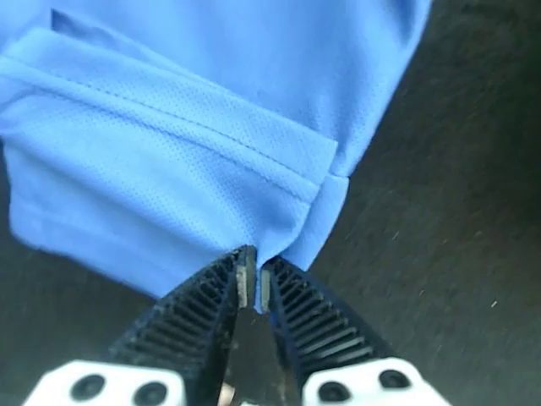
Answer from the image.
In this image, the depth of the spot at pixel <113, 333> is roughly 8 in.
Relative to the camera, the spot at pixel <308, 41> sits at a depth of 5 in.
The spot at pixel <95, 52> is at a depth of 5 in.
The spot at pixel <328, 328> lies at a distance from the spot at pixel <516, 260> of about 5 in.
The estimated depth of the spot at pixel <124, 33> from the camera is 5 in.
